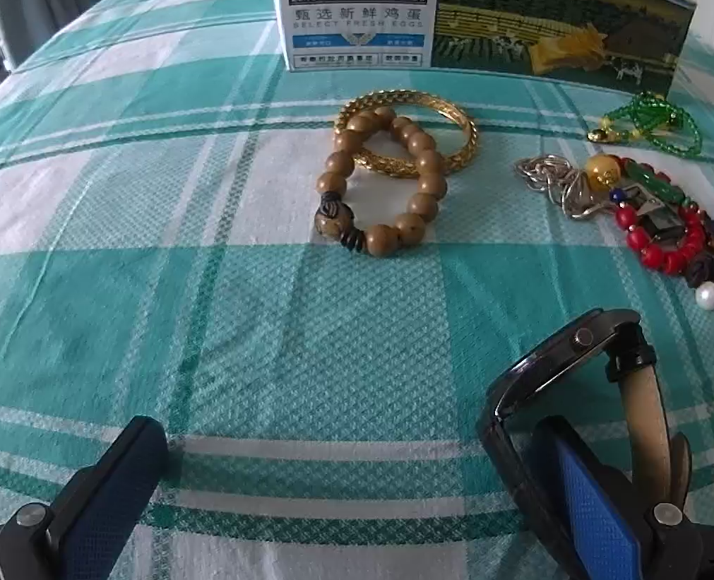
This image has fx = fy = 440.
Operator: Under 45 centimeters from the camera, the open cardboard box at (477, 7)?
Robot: yep
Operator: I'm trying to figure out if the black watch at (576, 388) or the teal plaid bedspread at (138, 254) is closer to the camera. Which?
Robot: the black watch
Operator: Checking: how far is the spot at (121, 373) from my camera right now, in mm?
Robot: 121 millimeters
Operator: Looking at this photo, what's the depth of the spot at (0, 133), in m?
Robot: 0.223 meters
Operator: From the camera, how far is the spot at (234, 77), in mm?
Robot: 235 millimeters
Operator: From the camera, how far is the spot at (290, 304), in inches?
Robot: 5.4 inches
